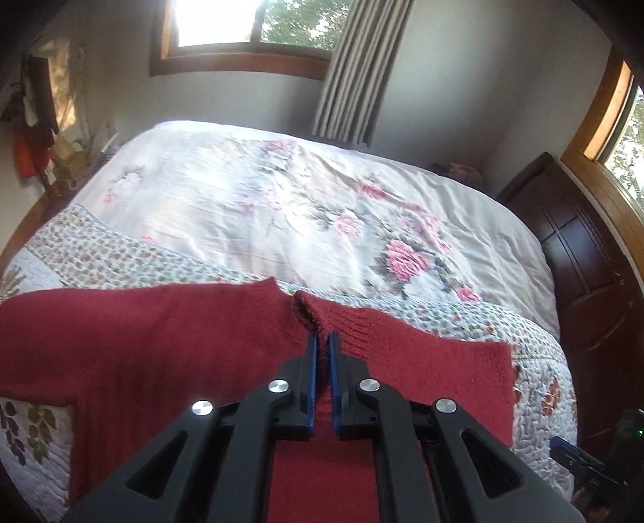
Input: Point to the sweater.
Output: 133,354
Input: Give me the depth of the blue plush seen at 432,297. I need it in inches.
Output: Not in this picture.
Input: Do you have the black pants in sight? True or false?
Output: False.
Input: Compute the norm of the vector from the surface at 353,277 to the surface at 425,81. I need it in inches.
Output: Roughly 53.9 inches.
